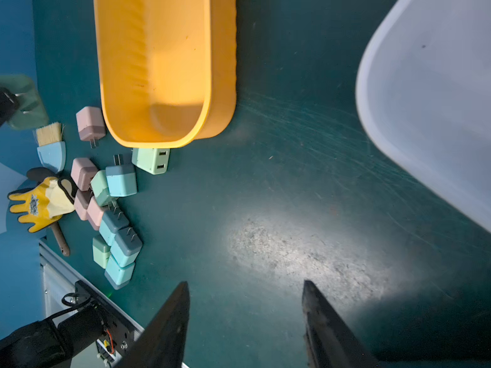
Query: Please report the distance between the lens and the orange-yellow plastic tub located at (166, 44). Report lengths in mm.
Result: 275 millimetres.
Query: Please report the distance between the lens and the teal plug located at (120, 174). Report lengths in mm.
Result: 320 millimetres.
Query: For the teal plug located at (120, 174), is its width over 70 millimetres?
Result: No.
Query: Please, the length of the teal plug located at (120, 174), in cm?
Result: 6.3 centimetres.
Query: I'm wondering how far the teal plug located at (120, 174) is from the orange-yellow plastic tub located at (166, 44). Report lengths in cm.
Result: 18.4 centimetres.
